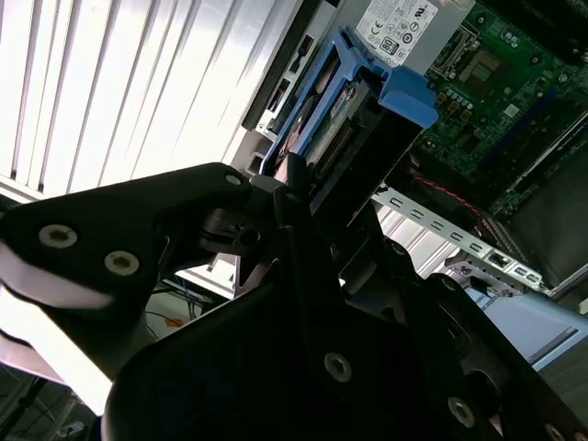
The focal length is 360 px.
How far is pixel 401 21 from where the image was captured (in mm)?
250

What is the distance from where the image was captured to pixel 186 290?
1.45 meters

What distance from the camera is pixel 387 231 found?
524 mm

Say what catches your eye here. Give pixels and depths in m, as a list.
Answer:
- disk [326, 120]: 0.160 m

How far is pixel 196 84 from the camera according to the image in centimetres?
43.6

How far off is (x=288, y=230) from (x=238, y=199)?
0.76 inches

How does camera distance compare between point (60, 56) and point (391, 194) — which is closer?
point (391, 194)

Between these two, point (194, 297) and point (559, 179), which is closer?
point (559, 179)

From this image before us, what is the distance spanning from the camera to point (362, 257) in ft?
0.42

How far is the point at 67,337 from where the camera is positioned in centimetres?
6.4

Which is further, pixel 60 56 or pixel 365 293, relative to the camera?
pixel 60 56

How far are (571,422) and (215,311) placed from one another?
0.09 metres

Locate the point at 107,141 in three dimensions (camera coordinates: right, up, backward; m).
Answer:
(-0.250, 0.104, -0.485)

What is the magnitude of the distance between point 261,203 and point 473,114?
0.39 m

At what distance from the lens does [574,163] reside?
16.63 inches

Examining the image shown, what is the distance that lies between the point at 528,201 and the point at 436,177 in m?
0.20

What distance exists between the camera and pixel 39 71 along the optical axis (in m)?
0.44

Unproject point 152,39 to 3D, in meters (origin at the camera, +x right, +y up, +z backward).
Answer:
(-0.162, 0.205, -0.414)
